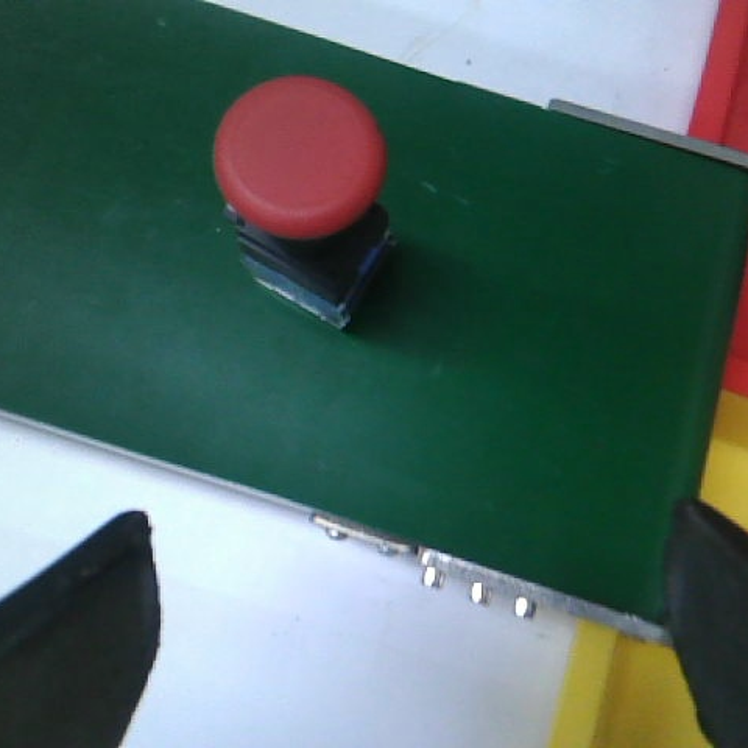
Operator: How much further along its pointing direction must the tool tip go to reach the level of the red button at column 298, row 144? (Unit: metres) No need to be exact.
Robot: 0.08 metres forward.
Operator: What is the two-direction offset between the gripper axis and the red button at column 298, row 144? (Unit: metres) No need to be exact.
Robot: Go 0.03 metres to the left and 0.06 metres up.
